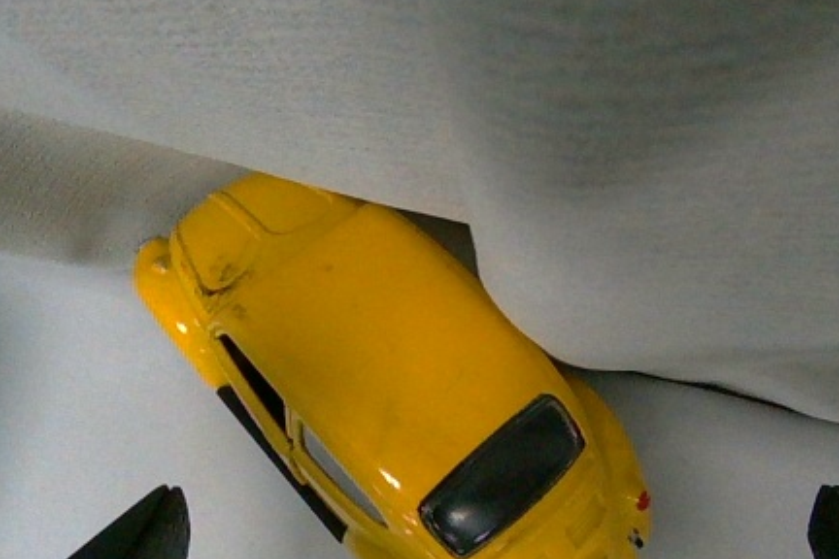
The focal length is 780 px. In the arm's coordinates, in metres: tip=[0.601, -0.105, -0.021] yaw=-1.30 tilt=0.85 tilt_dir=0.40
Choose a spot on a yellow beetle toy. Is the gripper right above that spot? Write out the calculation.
Yellow beetle toy: at (387, 435)
Spot straight below the gripper: (485, 494)
Offset right in the image ≈ -0.014 m
Offset up in the image ≈ 0.007 m
Image right, in the arm's axes = (cos(yaw), sin(yaw)) = (cos(-1.30), sin(-1.30)) = (0.267, -0.964)
Image up, in the arm's axes = (-sin(yaw), cos(yaw)) = (0.964, 0.267)
Move = offset right * image right + offset up * image up = -0.014 * (0.267, -0.964) + 0.007 * (0.964, 0.267) = (0.003, 0.015) m
Goal = tip + move = (0.601, -0.105) + (0.003, 0.015) = (0.604, -0.090) m
Distance to move = sqrt(0.003^2 + 0.015^2) = 0.015 m
Lined up (within 0.02 m)? 0.015 < 0.02, so yes
